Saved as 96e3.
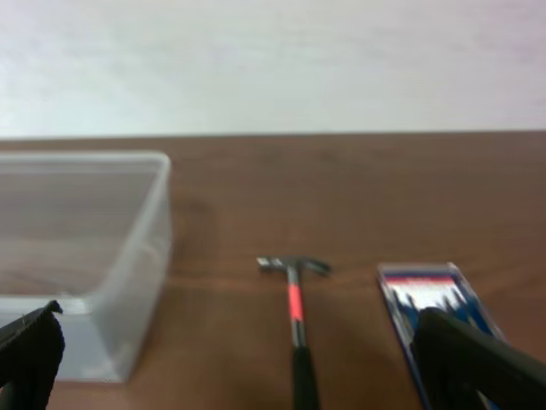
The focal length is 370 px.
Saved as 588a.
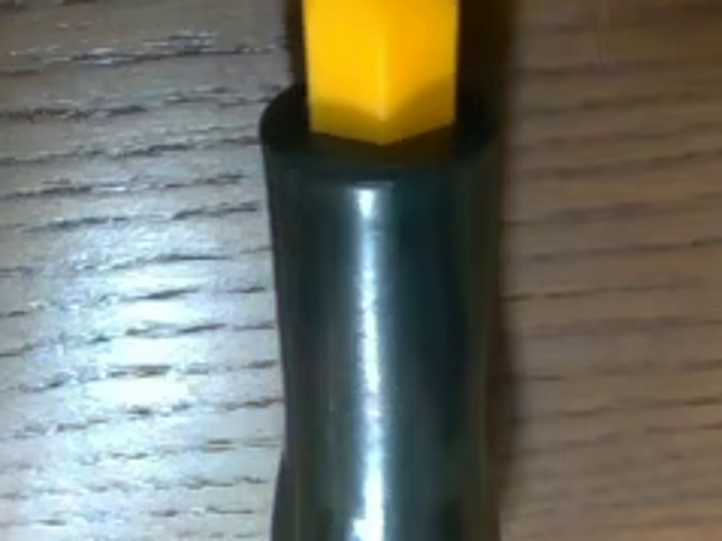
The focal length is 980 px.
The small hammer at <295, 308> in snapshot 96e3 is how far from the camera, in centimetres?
30.9 cm.
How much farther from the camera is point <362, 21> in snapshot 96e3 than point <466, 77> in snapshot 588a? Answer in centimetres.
44.8 cm.
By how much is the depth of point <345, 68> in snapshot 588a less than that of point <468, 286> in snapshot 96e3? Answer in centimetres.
27.3 cm.
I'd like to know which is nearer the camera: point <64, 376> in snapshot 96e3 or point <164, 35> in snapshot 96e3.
Point <64, 376> in snapshot 96e3.
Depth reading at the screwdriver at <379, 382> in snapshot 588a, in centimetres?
8.1 cm.
